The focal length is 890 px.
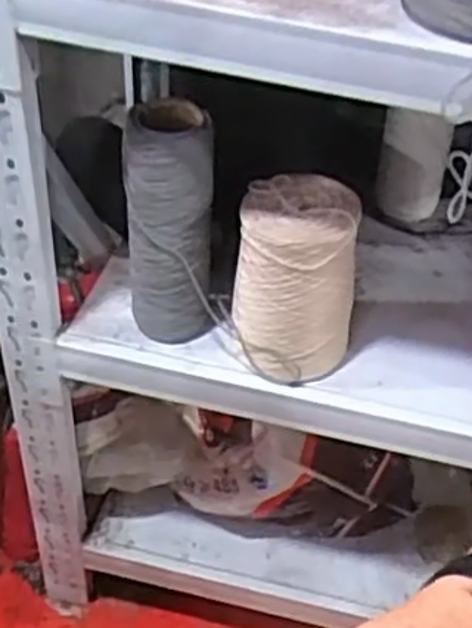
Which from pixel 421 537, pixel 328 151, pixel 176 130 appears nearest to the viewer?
pixel 176 130

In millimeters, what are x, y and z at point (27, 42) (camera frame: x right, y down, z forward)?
(-193, -252, 869)

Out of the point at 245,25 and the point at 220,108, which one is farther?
the point at 220,108

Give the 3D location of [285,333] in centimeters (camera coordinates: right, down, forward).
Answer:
(5.8, 2.4, 102.4)

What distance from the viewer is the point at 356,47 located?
77.9 centimetres

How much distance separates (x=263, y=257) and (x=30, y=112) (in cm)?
27.9

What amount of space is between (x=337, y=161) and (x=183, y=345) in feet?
1.171

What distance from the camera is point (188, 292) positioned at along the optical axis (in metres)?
1.063

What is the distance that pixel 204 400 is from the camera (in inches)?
43.61

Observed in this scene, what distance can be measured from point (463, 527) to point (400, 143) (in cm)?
64.3

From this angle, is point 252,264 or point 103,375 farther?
point 103,375

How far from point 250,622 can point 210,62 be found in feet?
3.192

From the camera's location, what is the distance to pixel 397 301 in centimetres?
121.7

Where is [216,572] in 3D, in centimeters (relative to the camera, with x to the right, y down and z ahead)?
(-3.1, 40.9, 138.7)

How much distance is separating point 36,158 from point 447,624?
0.763 m

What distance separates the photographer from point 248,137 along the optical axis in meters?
1.168

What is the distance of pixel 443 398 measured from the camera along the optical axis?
3.527 ft

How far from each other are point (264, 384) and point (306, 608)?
1.526 ft

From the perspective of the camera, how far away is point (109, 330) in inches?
44.72

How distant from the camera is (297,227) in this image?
0.971 m

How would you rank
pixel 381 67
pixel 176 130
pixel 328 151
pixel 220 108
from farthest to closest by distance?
pixel 328 151, pixel 220 108, pixel 176 130, pixel 381 67

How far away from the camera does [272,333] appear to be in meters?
1.025
